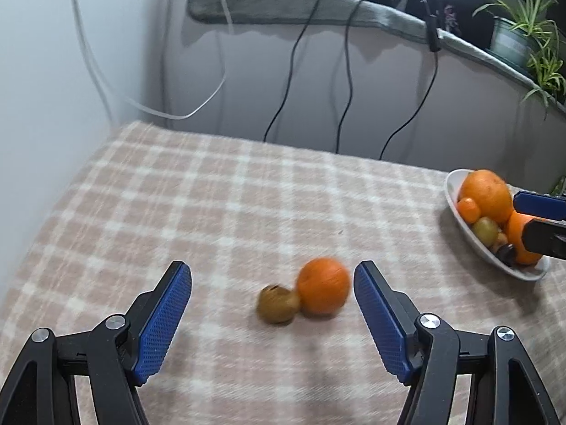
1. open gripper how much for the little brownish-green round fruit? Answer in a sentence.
The little brownish-green round fruit measures 2.8 cm across.
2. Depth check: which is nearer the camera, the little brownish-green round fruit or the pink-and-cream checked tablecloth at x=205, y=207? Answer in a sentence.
Between the little brownish-green round fruit and the pink-and-cream checked tablecloth, the one closer to the camera is the little brownish-green round fruit.
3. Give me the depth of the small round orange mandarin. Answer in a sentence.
From the viewpoint of this photo, the small round orange mandarin is 17.1 cm away.
